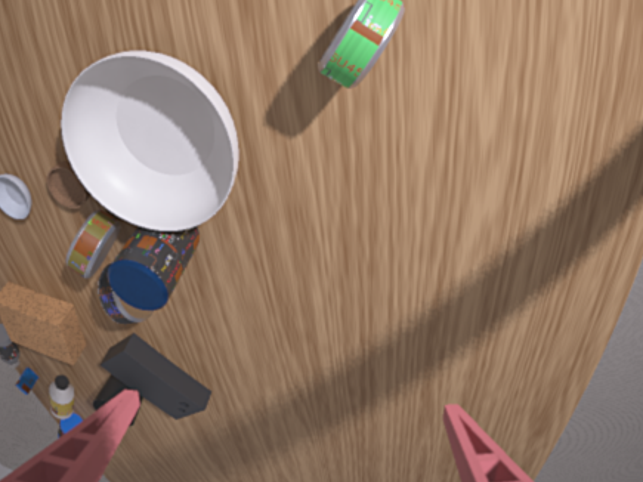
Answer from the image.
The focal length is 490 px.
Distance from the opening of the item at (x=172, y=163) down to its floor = 2.1 inches
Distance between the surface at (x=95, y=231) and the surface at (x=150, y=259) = 4.0 inches
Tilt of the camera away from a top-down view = 39 degrees
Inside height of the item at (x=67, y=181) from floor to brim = 0.4 inches
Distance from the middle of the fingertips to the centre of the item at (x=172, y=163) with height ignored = 9.1 inches
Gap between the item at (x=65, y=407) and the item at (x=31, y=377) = 1.8 inches
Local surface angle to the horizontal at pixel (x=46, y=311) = 89 degrees
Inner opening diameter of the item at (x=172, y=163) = 7.6 inches
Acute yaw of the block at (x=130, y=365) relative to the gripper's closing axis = 48 degrees
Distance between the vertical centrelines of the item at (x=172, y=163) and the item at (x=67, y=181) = 7.0 inches
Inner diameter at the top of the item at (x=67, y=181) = 2.3 inches
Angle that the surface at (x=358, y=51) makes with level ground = 0 degrees
